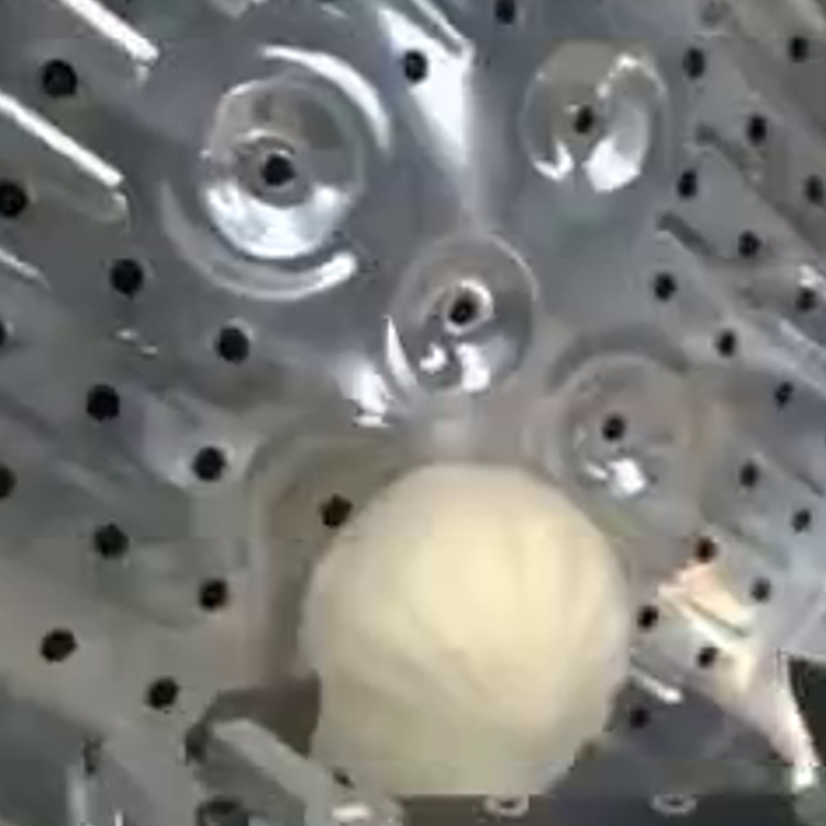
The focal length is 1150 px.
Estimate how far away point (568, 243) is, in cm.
25.9
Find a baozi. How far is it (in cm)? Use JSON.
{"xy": [456, 624], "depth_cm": 22.3}
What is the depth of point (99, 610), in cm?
22.9
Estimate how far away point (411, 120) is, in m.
0.236
